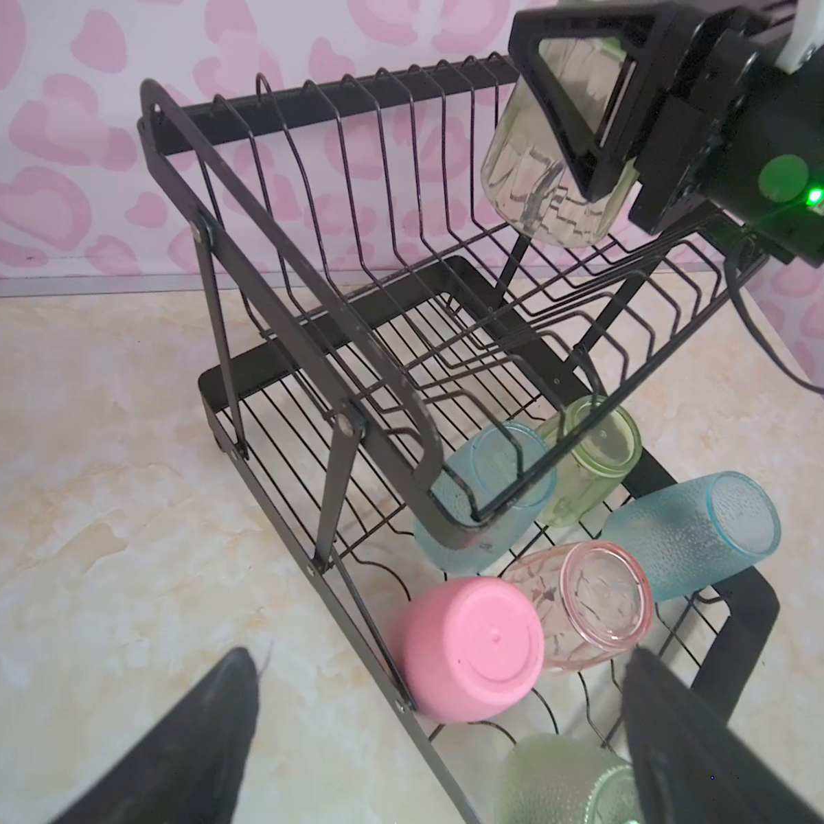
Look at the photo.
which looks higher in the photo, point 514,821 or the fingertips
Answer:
the fingertips
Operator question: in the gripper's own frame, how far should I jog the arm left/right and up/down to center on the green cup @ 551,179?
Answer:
6.0 centimetres to the right; 8.0 centimetres up
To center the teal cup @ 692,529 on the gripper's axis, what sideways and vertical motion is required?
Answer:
17.8 centimetres to the right; 12.6 centimetres down
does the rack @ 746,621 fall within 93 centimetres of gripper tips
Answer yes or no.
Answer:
yes
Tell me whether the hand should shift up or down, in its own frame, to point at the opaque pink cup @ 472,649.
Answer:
down
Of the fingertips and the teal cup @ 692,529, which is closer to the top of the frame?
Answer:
the teal cup @ 692,529
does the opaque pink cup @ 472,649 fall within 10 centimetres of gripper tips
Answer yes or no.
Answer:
no
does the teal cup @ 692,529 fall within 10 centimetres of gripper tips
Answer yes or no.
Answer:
no
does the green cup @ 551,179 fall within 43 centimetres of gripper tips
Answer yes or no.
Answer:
yes
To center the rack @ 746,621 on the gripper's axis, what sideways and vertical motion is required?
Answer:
26.1 centimetres to the right; 23.7 centimetres down
